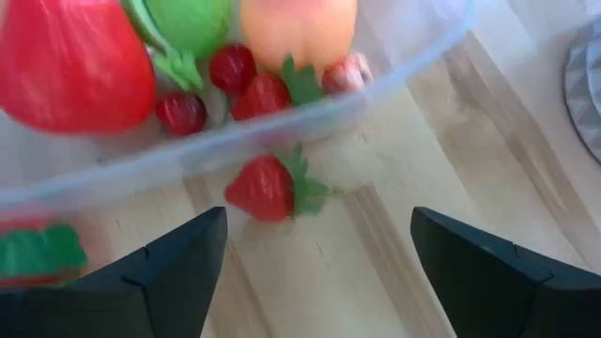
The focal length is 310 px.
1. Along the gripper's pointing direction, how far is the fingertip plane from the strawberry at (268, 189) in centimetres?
2.5
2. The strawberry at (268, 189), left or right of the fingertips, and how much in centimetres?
left 2.4
